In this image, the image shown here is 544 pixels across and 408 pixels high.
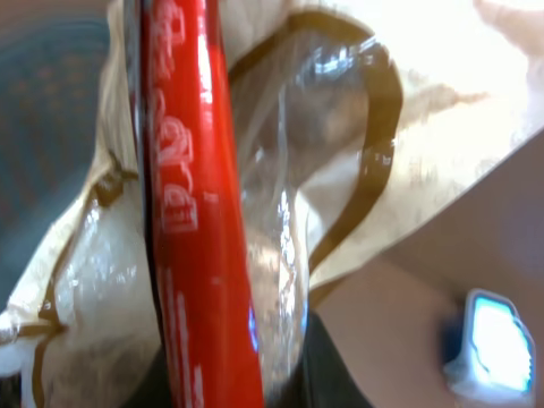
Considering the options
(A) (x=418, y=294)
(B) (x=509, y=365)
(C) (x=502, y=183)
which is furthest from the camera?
(A) (x=418, y=294)

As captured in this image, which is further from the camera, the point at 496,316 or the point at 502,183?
the point at 496,316

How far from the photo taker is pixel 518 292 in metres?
0.654

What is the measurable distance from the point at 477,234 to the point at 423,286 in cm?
13.9

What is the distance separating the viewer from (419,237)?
667 millimetres

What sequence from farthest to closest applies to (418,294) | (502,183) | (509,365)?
(418,294), (509,365), (502,183)

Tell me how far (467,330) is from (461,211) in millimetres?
179

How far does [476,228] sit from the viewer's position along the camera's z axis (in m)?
0.605

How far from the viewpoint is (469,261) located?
2.141 feet

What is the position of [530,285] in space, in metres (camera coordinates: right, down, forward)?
(0.417, 0.131, 0.632)

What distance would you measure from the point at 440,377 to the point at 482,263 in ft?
0.654

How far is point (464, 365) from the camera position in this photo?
1.860 feet

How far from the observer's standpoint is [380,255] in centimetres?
69.8

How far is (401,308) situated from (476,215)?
193 mm

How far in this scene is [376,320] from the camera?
2.028 feet

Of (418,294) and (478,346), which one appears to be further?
(418,294)

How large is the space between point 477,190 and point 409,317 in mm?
236

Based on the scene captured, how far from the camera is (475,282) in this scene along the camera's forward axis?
2.227ft

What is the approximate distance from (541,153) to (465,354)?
299 mm

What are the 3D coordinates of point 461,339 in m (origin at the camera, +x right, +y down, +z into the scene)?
(0.315, 0.226, 0.641)

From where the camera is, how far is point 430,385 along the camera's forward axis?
585 mm

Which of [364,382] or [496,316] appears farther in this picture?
[496,316]

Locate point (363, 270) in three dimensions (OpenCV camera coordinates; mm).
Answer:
(159, 117, 666)
